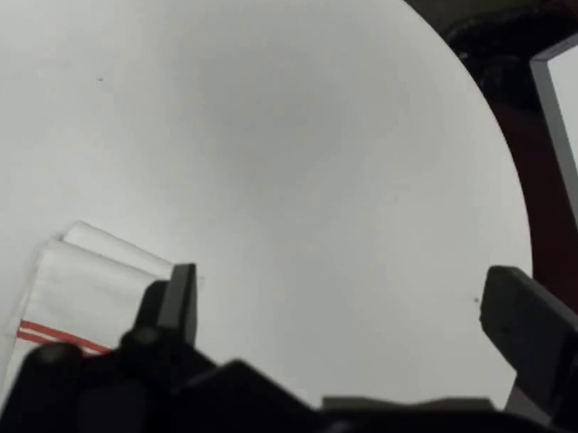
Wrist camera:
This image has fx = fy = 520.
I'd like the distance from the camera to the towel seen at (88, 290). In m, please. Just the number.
0.491
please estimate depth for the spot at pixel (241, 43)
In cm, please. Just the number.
49.1
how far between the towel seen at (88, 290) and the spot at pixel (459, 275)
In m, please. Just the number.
0.408
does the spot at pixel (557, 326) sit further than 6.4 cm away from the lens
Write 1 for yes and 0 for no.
1
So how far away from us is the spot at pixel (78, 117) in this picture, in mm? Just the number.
477
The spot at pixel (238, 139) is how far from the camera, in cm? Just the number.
51.6
